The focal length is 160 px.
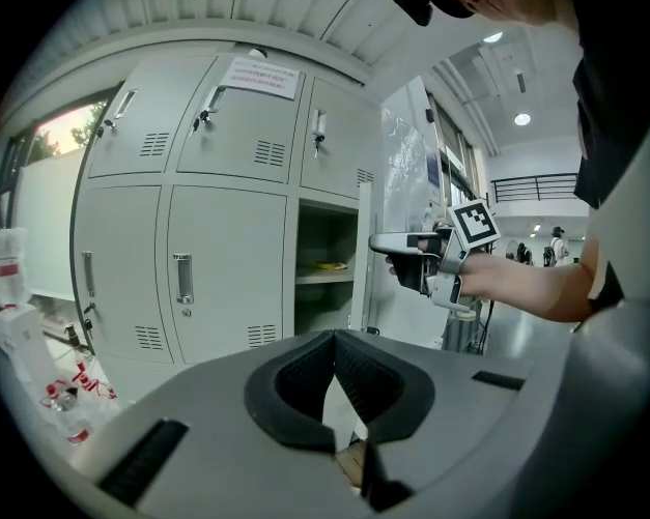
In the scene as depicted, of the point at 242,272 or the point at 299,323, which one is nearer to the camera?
the point at 242,272

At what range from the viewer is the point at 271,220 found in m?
0.348

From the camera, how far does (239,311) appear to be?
33.4cm

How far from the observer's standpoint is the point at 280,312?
1.239 ft

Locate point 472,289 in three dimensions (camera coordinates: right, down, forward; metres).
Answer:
(0.221, 0.047, 0.181)

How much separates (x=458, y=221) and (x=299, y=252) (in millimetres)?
693

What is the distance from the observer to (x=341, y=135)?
40.3 centimetres

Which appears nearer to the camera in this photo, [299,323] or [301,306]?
[299,323]

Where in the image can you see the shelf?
(327, 275)

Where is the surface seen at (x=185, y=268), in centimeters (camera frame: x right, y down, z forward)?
(-30.1, 2.1, 27.4)

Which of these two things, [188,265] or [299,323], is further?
[299,323]

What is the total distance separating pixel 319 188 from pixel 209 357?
52.0cm

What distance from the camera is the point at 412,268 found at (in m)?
0.252

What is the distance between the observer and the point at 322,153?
385 millimetres

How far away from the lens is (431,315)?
1.980 feet

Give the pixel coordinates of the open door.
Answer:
(366, 258)

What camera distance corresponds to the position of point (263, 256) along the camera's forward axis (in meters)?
0.349

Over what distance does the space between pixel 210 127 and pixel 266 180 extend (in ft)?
0.655

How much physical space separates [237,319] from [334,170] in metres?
0.463
